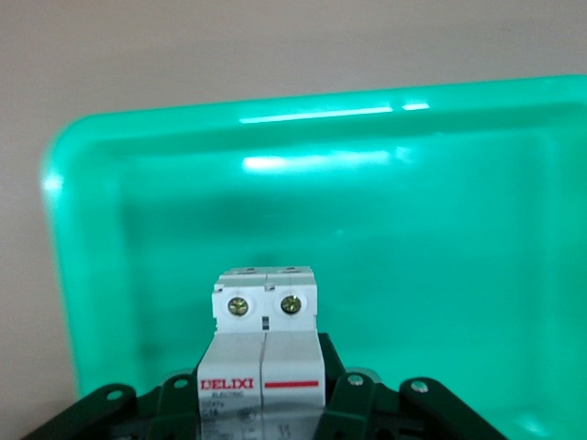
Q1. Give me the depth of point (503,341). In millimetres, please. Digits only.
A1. 240

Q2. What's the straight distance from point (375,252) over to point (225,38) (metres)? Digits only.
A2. 0.163

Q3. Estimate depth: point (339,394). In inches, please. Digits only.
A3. 4.2

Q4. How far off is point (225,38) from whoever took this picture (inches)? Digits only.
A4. 8.4

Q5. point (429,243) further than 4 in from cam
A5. Yes.

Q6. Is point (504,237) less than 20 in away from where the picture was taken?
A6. Yes.

